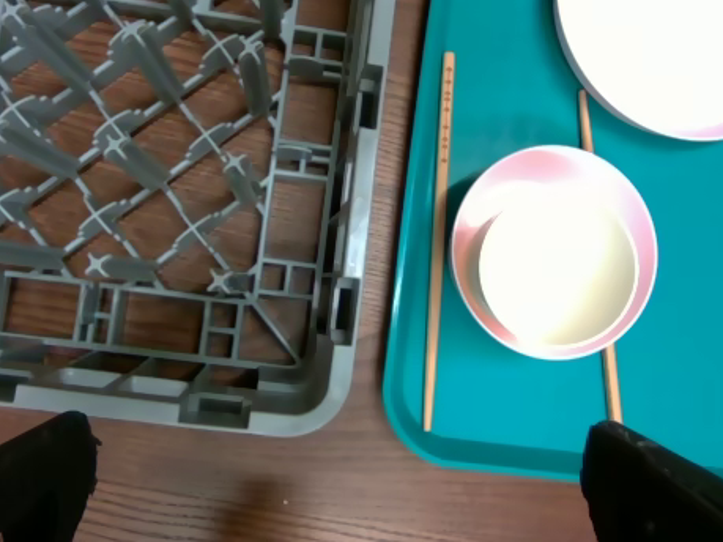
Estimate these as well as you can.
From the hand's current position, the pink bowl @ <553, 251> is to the right.
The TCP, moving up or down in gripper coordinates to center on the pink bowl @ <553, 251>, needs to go 5.0 cm down.
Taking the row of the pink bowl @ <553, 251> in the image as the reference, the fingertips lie below it.
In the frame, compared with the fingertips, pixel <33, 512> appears lower.
